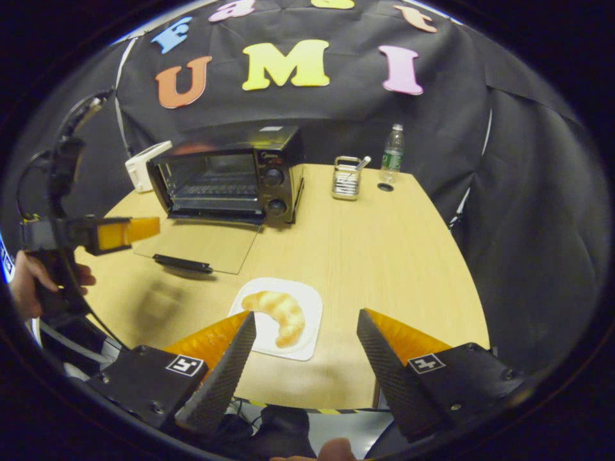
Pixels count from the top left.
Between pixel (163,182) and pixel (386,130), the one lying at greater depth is pixel (386,130).
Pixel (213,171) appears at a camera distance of 57.1 centimeters.
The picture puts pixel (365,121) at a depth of 68.1 centimeters.
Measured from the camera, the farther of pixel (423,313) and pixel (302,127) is pixel (302,127).
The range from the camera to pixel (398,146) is 55.8 centimeters.
